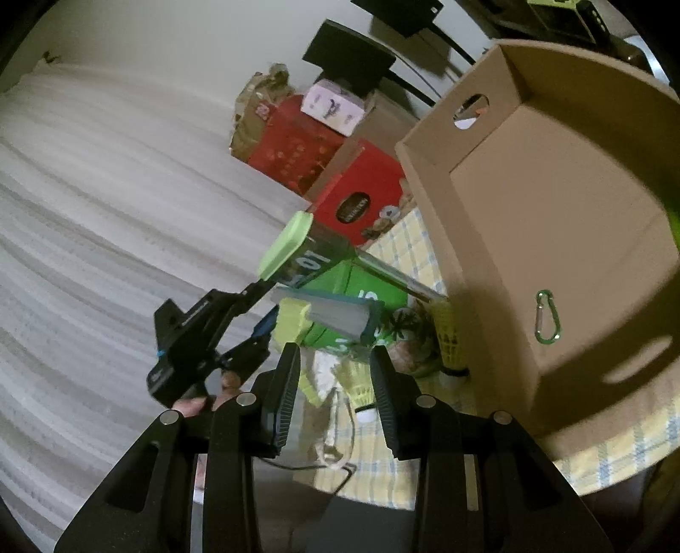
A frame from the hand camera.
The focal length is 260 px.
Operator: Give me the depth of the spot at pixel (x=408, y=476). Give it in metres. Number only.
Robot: 0.20
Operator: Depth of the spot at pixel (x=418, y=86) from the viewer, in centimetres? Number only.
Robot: 75
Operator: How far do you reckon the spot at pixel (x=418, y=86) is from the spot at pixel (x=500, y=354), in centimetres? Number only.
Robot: 103
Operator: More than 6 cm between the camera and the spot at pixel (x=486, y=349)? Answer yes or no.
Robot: Yes
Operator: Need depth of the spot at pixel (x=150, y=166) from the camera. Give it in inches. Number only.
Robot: 20
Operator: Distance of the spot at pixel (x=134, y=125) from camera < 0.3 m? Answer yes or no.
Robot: No
